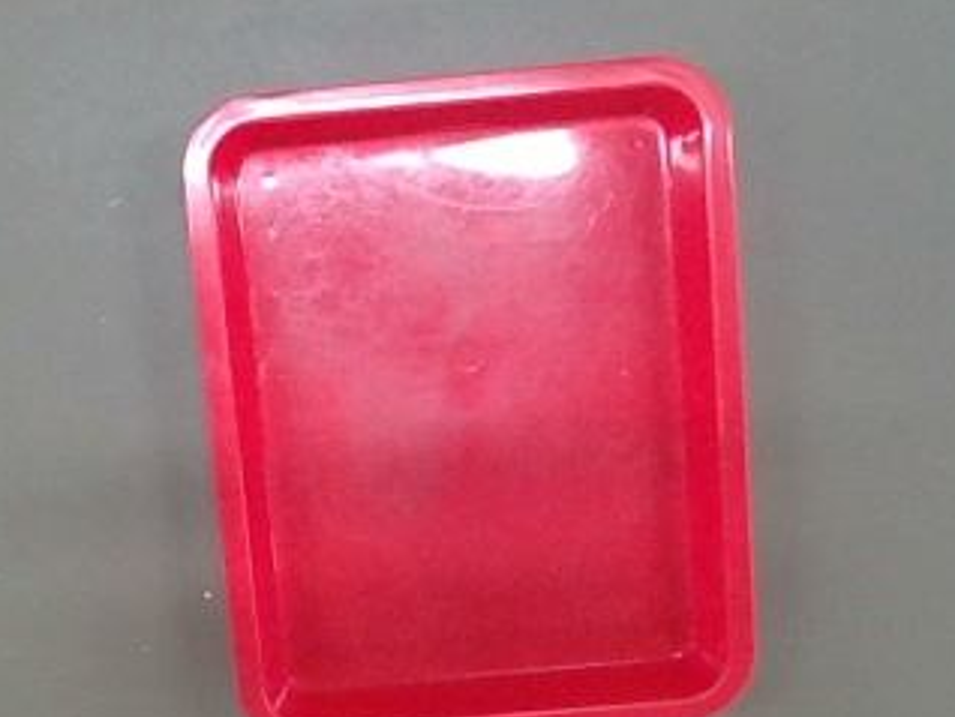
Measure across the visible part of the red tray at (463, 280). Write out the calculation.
Real size ≈ 26.0 cm
Edges: (215, 427), (742, 383)
Apparent size = √((742 − 215)² + (427 − 383)²) = 529 px
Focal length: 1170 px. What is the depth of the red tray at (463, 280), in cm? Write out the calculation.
Depth = focal length × real size / apparent size = 1170 × 26.0 / 529 = 57.5 cm
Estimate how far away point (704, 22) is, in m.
0.57
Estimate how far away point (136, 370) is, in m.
0.60
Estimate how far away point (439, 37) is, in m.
0.58
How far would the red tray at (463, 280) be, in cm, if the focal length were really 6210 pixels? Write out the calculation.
Depth = focal length × real size / apparent size = 6210 × 26.0 / 529 = 305.2 cm
